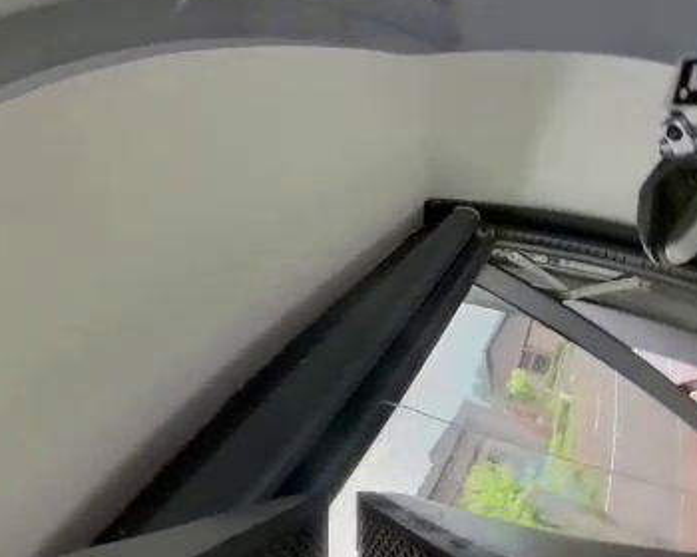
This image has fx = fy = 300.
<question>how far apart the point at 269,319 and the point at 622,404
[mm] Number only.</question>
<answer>532</answer>
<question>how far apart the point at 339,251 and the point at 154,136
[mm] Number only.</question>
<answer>183</answer>
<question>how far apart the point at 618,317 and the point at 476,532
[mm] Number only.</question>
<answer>567</answer>
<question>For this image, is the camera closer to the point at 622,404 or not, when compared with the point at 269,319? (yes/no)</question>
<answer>No.</answer>
